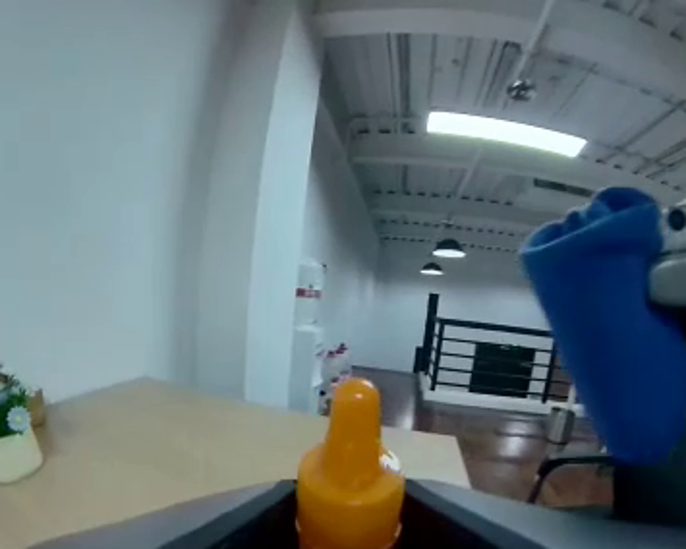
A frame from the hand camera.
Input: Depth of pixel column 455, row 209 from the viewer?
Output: 4348 millimetres
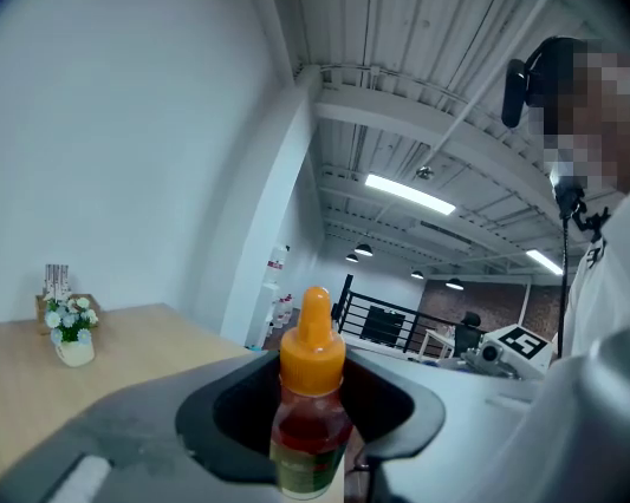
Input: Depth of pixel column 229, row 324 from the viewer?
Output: 1129 millimetres
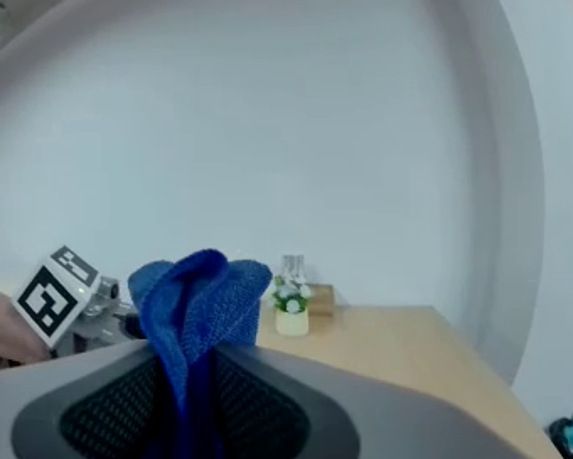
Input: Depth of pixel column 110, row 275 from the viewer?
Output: 1113 millimetres
